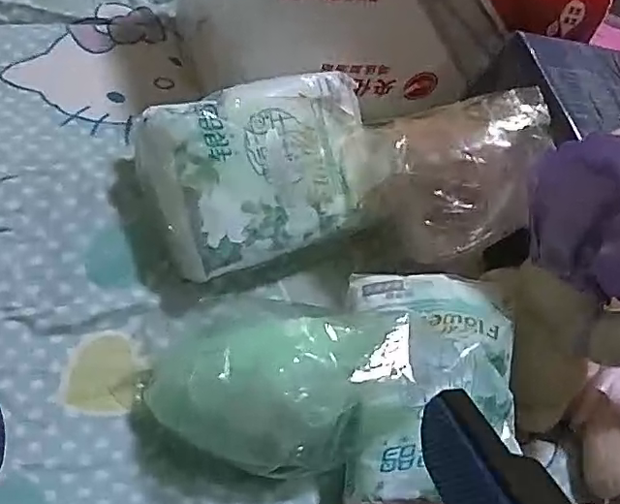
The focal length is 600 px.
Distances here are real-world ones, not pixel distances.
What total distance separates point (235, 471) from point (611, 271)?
0.122 meters

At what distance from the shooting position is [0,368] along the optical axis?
0.140 metres

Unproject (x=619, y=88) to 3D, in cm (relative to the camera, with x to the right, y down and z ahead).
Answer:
(13.5, -6.7, 22.4)

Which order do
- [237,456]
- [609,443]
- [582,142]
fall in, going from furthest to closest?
[609,443] > [582,142] > [237,456]

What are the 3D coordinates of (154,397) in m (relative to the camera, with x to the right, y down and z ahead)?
(-0.039, 0.038, 0.147)

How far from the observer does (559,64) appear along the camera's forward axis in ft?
0.696

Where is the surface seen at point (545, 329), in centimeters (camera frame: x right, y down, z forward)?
(7.6, 2.5, 18.0)

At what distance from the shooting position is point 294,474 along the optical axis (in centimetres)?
14.8

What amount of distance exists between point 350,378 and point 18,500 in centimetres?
8.8

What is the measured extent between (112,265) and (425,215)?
9.7 cm

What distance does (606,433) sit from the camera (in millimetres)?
184

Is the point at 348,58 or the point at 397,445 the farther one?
the point at 348,58

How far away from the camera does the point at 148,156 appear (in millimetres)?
170

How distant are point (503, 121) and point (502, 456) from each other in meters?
0.124

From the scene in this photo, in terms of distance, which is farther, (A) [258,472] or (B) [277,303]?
(B) [277,303]

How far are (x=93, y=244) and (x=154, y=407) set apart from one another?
5.5 cm

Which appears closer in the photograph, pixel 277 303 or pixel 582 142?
pixel 582 142

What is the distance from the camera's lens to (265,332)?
5.68 inches

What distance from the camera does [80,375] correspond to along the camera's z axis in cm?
15.0

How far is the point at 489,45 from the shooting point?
227 mm

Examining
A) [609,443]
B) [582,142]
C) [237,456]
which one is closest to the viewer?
[237,456]

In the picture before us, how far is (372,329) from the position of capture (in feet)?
0.519

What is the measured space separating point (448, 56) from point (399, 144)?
67 mm
